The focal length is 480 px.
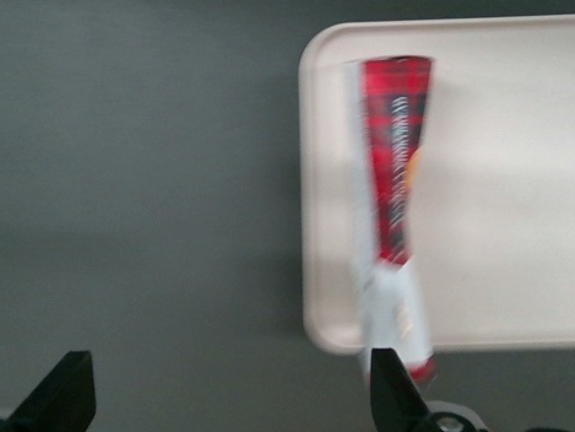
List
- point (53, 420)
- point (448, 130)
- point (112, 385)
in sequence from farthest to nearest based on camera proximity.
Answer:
point (112, 385) → point (448, 130) → point (53, 420)

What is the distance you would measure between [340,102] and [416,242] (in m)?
0.131

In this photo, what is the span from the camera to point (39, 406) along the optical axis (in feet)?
0.373

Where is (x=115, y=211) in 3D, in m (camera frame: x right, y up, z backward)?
(-0.142, 0.004, -0.386)

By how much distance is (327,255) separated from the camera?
0.398m

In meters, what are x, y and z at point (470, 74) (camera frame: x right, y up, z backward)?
(0.139, 0.108, -0.365)

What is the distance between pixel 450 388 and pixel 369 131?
28.1 centimetres

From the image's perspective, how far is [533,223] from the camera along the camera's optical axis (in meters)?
0.398

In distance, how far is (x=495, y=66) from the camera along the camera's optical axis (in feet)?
1.197

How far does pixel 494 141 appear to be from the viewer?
38.0 centimetres

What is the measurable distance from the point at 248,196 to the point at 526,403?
0.314 metres

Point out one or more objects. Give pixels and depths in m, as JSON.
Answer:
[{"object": "box", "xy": [395, 183], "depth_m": 0.277}]

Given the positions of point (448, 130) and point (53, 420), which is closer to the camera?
point (53, 420)

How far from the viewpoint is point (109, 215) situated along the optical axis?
0.386 m

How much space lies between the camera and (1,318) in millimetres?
408

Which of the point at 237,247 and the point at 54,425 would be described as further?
the point at 237,247

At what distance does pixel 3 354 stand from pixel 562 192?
1.636 feet

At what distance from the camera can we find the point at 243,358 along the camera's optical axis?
42.4 cm
